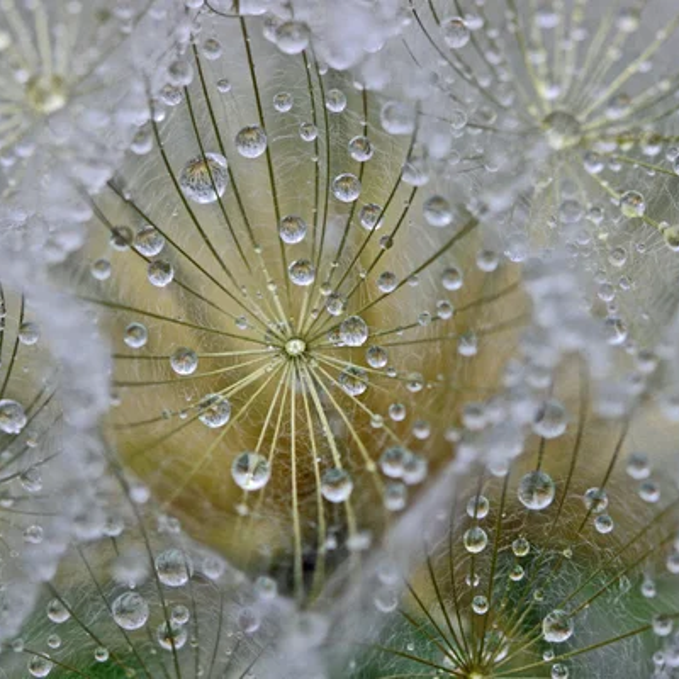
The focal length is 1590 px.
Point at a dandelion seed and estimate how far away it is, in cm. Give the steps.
Location: (284, 304)
Endpoints: (243, 4), (314, 594)
Span in the image = sqrt((314 - 243)^2 + (594 - 4)^2) = 594 px
Physical span ≈ 2.7 cm
Depth = focal length * physical span / span in the image = 1590 * 2.7 / 594 = 7.2 cm
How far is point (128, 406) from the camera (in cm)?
7.0
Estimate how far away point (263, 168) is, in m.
0.075
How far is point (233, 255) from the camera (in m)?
0.074
